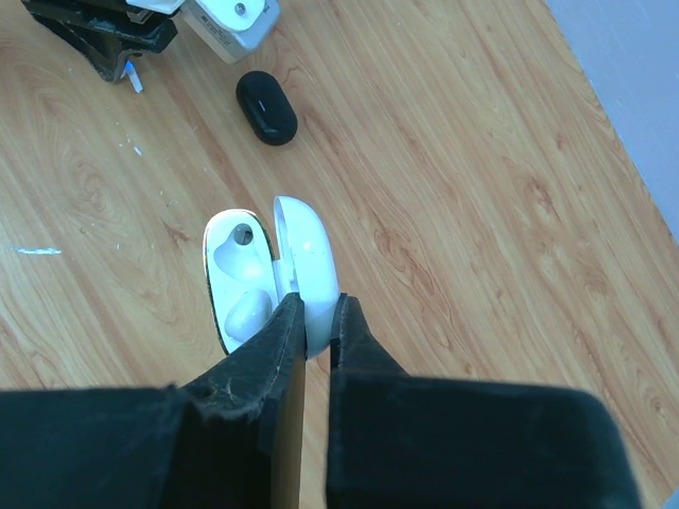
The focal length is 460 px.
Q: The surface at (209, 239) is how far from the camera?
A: The surface at (209, 239) sits about 15.2 cm away.
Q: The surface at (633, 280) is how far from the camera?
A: The surface at (633, 280) sits about 52.8 cm away.
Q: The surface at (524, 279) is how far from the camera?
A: The surface at (524, 279) sits about 47.6 cm away.
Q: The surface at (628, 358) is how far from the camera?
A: The surface at (628, 358) sits about 51.0 cm away.
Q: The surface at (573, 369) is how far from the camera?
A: The surface at (573, 369) sits about 48.3 cm away.
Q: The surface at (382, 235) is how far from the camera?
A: The surface at (382, 235) sits about 42.8 cm away.
